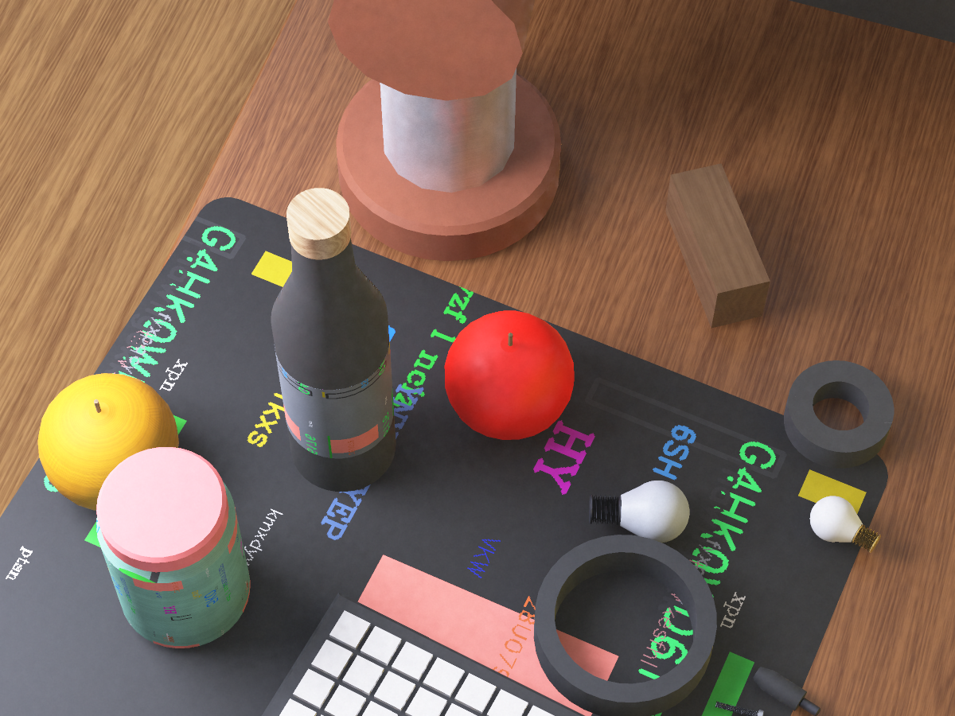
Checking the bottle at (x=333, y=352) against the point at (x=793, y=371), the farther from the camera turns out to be the point at (x=793, y=371).
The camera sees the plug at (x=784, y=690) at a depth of 110.8 cm.
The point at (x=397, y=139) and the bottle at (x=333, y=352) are 20.8 cm apart.
